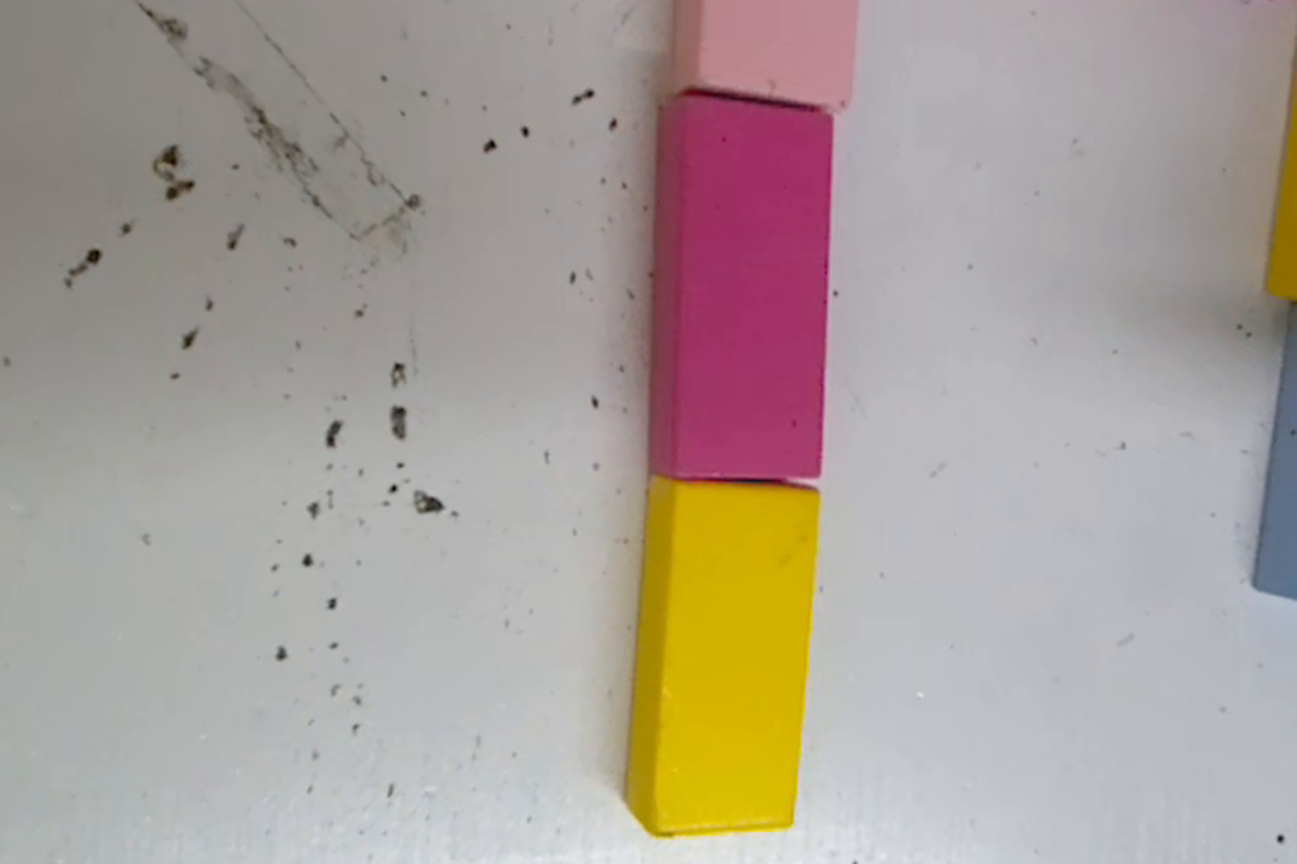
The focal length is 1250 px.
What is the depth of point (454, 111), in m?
0.210
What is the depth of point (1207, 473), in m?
0.270
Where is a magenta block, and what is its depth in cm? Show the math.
Position in the image: (745, 152)
Opposite edges: (654, 285), (826, 291)
Span in pixels = sqrt((826 - 654)^2 + (291 - 285)^2) = 172 px
Actual span: about 3.0 cm
Depth = focal length * actual span / span in pixels = 1250 * 3.0 / 172 = 21.8 cm
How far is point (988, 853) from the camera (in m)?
0.255
